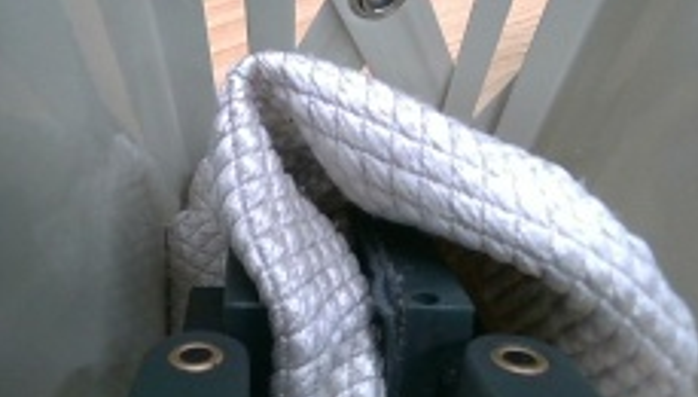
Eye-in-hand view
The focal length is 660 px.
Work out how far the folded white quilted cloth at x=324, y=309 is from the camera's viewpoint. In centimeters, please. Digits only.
8
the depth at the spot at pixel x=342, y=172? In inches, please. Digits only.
4
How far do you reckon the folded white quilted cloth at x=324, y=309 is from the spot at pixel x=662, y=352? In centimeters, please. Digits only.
5
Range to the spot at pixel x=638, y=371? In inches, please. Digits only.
4
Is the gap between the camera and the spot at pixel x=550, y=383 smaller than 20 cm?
yes
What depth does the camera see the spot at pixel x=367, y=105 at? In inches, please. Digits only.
4
